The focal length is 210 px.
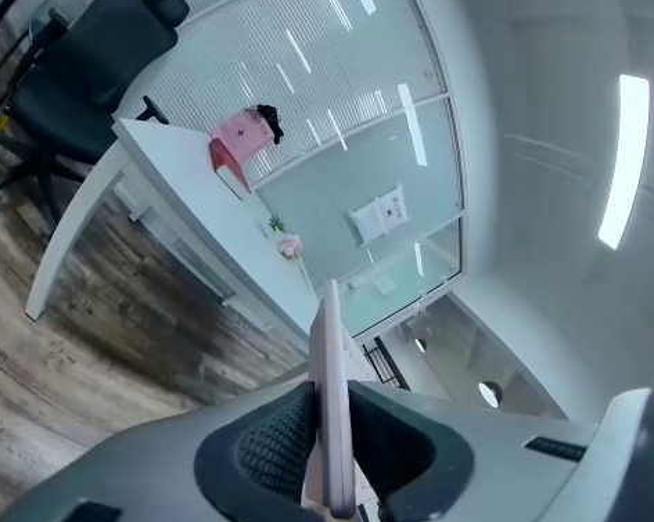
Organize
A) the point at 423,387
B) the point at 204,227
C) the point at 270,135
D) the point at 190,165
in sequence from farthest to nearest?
the point at 423,387 → the point at 270,135 → the point at 190,165 → the point at 204,227

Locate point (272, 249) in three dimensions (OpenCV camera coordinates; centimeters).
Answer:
(-23.2, -4.9, 87.5)

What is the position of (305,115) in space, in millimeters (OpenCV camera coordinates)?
(-134, -933, 1211)

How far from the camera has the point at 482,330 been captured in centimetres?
236.4

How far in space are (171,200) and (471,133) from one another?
2291mm

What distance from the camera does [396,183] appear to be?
166.3 cm

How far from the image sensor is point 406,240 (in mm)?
2003

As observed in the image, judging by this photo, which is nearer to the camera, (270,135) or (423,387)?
(270,135)

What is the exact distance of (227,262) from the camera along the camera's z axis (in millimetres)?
468

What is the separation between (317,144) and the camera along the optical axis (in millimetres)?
1334

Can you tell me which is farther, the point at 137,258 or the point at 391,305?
the point at 391,305

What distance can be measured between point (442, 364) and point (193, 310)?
198.21 inches

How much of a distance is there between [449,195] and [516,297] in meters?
1.82

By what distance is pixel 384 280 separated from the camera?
2348 mm

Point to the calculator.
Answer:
(330, 387)

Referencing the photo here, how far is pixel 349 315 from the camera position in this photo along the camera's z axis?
246.2 centimetres

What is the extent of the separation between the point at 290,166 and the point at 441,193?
1413 millimetres

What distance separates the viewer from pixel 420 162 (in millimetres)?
1618
